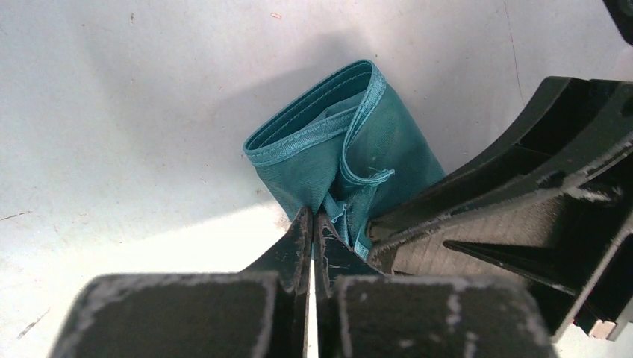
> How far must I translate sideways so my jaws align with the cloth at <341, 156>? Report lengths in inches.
right by 0.5 inches
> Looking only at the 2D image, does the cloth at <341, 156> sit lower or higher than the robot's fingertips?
higher
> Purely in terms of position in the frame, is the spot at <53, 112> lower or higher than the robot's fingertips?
higher
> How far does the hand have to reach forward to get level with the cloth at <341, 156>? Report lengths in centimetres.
about 1.7 centimetres
